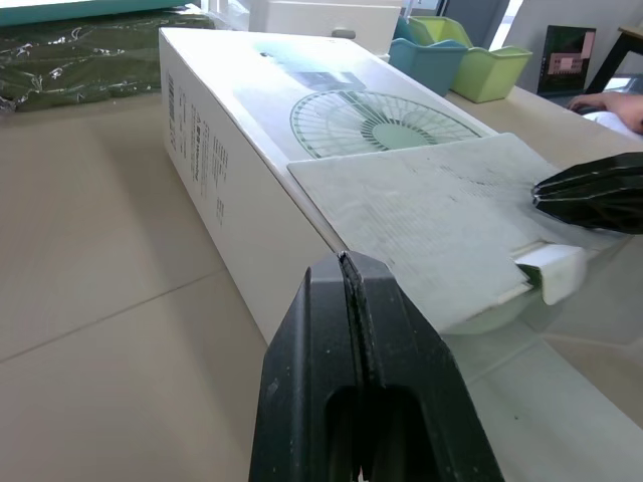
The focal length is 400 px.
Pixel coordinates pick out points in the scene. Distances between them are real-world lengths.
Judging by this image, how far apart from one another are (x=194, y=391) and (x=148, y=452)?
0.028m

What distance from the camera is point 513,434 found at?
0.184m

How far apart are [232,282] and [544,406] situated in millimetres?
175

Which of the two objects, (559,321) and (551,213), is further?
(559,321)

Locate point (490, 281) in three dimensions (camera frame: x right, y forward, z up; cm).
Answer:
(5.9, 13.6, -1.4)

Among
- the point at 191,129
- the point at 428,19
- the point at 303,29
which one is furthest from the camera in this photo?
the point at 428,19

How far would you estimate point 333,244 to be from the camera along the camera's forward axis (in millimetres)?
133

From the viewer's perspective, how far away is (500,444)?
0.179 m

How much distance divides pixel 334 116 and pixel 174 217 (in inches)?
4.60

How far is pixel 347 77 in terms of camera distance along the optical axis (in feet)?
0.832

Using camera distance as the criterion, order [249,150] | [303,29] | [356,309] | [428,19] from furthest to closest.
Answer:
[428,19], [303,29], [249,150], [356,309]

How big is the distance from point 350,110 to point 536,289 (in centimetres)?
13.3

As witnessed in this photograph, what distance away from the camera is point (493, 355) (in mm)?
217

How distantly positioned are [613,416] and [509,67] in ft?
1.525

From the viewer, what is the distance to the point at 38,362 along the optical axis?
0.536ft

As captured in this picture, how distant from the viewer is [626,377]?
22.5 centimetres

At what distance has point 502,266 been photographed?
0.470ft

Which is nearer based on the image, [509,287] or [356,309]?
[356,309]

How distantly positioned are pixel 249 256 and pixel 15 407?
0.355 feet

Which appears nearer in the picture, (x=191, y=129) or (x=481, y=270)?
(x=481, y=270)

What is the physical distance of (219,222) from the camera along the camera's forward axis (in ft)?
0.726

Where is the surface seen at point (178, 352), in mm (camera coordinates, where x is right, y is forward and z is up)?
(-65, 180, -51)

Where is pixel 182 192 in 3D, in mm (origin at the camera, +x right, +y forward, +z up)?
(-92, 264, 33)
